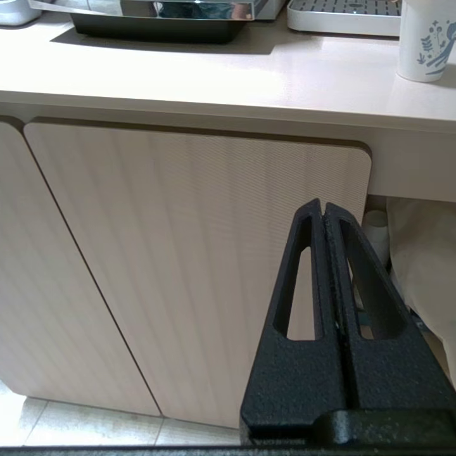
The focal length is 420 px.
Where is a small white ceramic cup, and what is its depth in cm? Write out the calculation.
Pixel: (431, 46)
Edges: (400, 37), (454, 41)
Span in pixels = sqrt((454 - 400)^2 + (41 - 37)^2) = 54 px
Physical span ≈ 5.6 cm
Depth = focal length * physical span / span in pixels = 420 * 5.6 / 54 = 43.6 cm
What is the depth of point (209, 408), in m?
0.95
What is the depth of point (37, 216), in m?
0.58
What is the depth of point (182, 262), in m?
0.60
